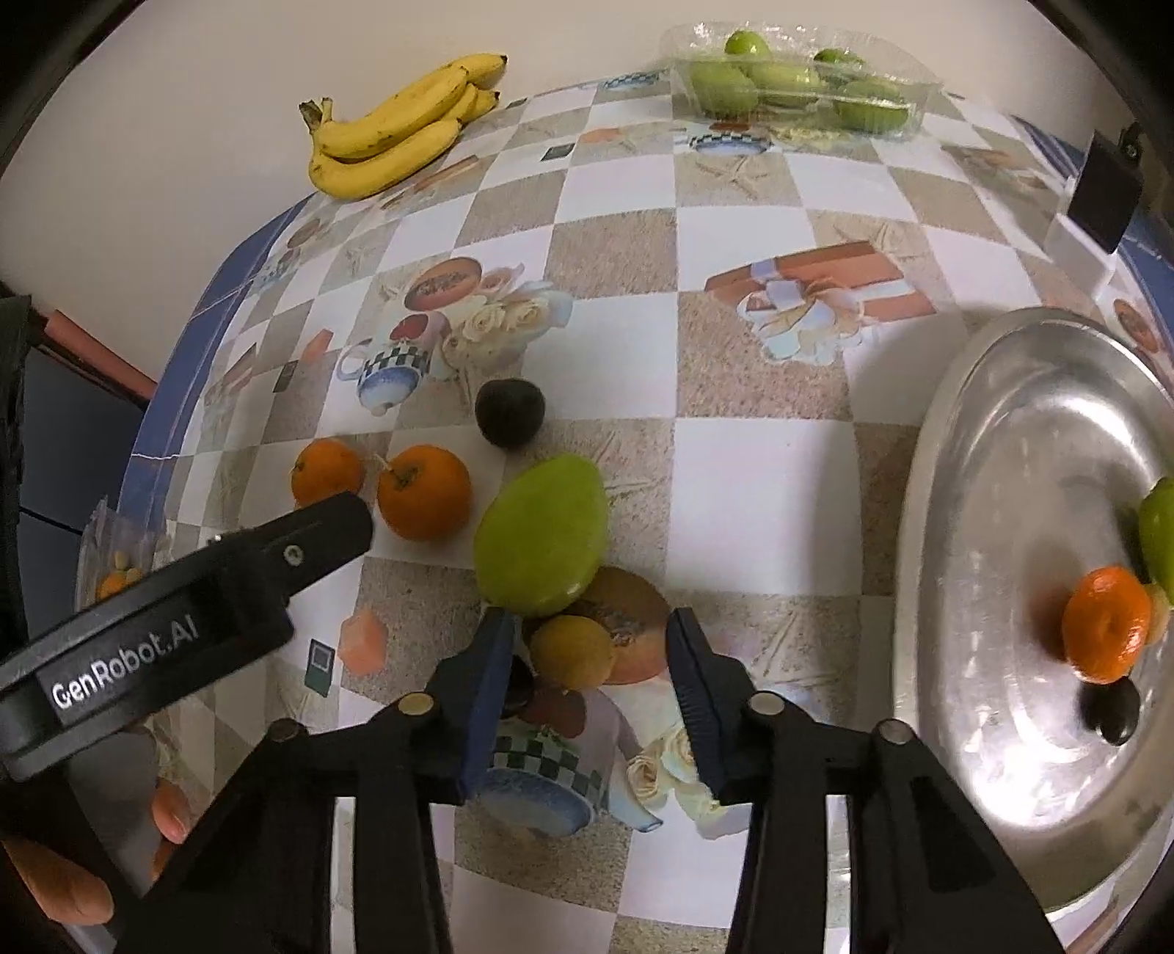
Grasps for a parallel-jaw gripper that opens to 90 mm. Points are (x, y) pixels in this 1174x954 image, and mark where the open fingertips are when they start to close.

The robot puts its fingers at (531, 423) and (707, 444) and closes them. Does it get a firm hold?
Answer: No

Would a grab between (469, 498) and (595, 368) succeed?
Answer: No

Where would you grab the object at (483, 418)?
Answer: [[471, 419], [564, 424]]

